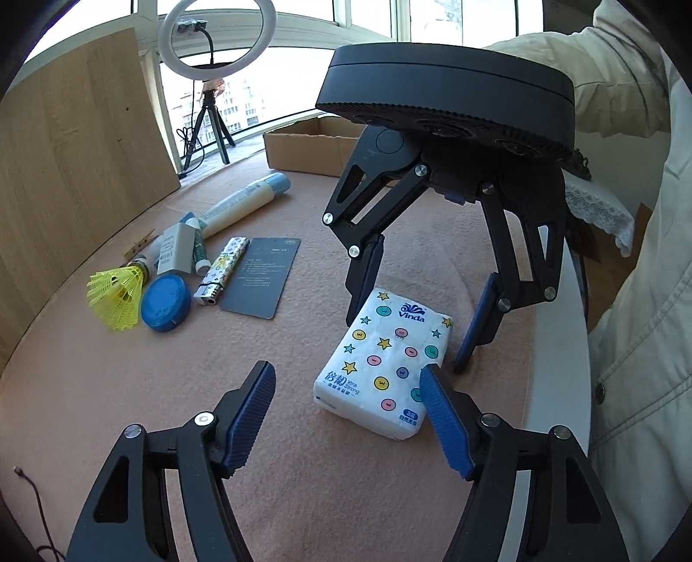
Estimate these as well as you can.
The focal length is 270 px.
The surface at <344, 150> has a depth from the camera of 32.9 centimeters.
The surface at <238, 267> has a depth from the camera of 21.7 centimeters.
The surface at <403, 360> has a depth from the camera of 12.3 centimeters.
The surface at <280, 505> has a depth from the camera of 9.5 centimeters.
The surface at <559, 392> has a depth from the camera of 12.2 centimeters.
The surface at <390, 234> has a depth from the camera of 23.8 centimeters.
